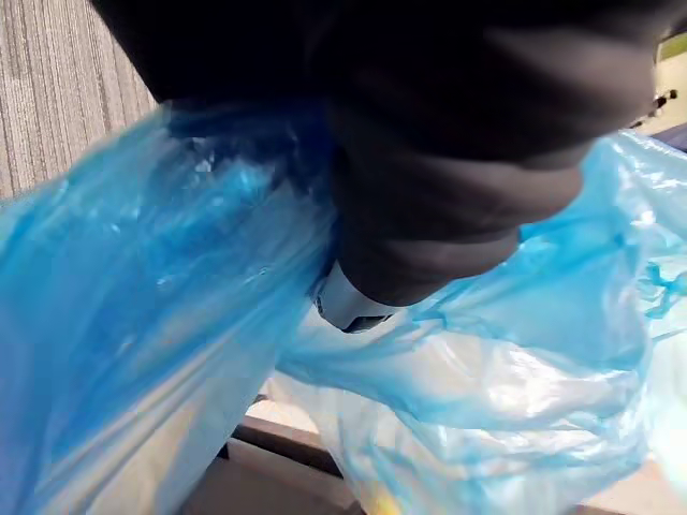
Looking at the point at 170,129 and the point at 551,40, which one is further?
the point at 170,129

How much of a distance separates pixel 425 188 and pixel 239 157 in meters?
0.065

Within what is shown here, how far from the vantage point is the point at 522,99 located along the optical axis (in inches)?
1.64

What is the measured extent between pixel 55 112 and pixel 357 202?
2.227 feet

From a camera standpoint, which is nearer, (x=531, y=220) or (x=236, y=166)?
(x=531, y=220)

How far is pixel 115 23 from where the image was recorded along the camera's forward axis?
8.1 centimetres

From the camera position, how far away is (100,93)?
0.549 metres

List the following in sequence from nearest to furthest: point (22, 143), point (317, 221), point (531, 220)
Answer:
1. point (531, 220)
2. point (317, 221)
3. point (22, 143)

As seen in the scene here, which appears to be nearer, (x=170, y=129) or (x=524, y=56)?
(x=524, y=56)

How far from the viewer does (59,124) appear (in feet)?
1.667

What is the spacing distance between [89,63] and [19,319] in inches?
25.60

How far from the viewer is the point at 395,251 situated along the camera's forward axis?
0.071 meters

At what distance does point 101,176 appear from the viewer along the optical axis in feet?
0.352

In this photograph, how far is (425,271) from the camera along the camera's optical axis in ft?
0.239

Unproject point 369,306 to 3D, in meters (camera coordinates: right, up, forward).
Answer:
(0.005, -0.010, 0.087)

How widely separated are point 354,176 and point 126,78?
72.8 cm

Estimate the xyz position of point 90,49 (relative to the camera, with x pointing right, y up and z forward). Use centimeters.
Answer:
(-43.8, 36.9, 54.3)

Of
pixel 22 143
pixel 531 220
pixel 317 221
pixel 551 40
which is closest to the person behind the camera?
pixel 551 40

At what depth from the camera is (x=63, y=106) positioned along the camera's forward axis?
20.20 inches

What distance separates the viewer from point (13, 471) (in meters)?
0.112

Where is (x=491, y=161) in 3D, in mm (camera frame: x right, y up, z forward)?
(22, 17, 51)

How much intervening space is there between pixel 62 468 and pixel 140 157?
0.369 ft
